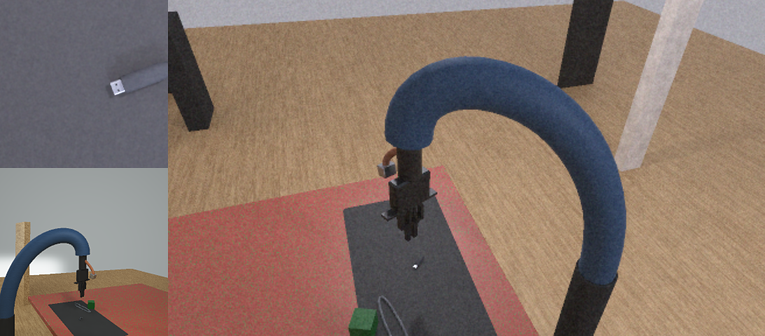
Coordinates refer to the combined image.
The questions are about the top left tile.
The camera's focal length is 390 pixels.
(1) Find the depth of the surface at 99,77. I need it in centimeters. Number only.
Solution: 23
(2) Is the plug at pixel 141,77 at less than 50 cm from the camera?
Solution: yes
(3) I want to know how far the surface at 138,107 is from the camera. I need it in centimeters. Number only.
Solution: 24
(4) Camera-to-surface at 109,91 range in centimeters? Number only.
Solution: 24
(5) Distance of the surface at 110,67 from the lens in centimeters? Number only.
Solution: 23
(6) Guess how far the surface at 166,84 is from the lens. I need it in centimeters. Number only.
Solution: 23
